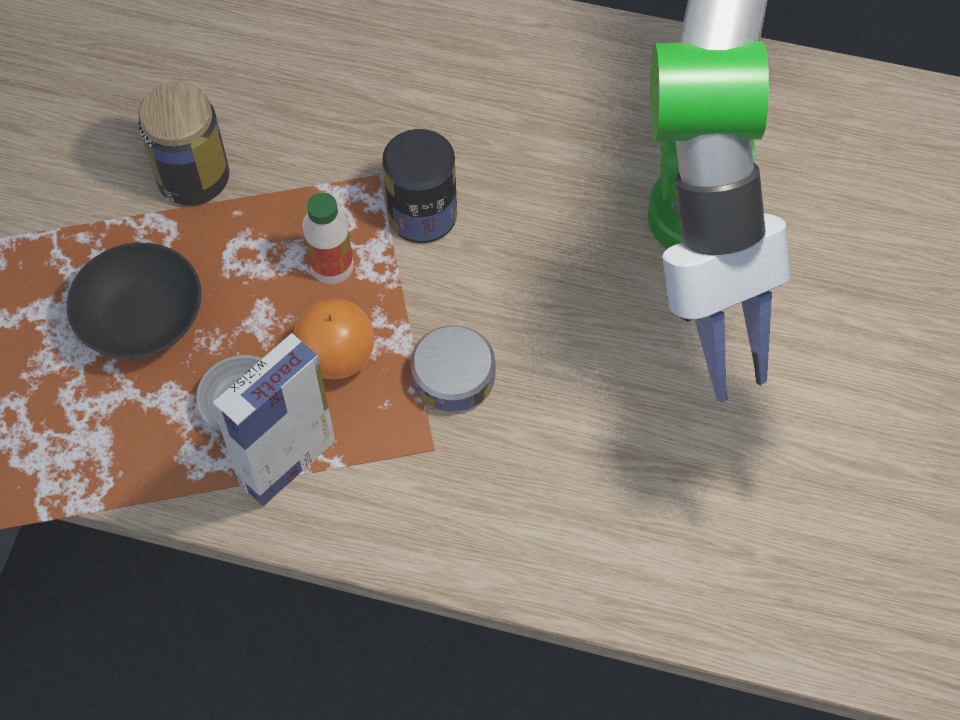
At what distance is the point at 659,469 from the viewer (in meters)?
1.637

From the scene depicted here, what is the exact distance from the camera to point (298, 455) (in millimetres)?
1607

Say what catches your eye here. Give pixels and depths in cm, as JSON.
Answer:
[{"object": "bottle", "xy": [327, 239], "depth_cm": 167.0}, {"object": "bowl", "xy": [134, 300], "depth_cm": 173.1}]

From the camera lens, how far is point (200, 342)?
5.612ft

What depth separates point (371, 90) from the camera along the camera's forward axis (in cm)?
186.5

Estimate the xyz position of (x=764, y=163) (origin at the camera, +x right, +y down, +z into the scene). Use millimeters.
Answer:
(310, -214, 1811)

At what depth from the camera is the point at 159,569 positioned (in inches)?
102.16

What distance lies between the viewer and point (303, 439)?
1.592m

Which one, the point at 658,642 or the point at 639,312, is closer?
the point at 658,642

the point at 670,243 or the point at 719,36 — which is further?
the point at 670,243

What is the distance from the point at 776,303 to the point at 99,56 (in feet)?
2.666

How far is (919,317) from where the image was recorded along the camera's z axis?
171.6cm

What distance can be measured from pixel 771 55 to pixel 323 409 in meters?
0.688

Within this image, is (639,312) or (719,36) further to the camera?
(639,312)

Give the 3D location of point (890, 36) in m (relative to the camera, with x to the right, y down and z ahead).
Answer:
(0.762, -0.601, 3.083)

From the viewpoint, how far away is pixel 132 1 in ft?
6.334

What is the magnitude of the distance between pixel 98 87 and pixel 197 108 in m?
0.225

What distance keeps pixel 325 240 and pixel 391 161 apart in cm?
10.5
